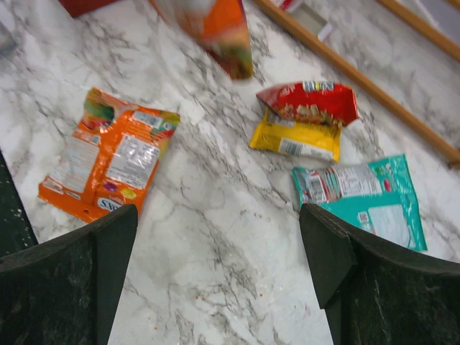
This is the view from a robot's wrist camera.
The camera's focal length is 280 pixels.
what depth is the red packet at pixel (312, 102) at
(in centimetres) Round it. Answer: 35 cm
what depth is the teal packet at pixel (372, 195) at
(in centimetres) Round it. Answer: 37 cm
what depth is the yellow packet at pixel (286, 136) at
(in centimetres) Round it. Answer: 39 cm
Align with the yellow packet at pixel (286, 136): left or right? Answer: right
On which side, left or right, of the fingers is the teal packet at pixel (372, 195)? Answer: right
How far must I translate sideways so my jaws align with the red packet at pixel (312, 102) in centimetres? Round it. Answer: 11 cm right
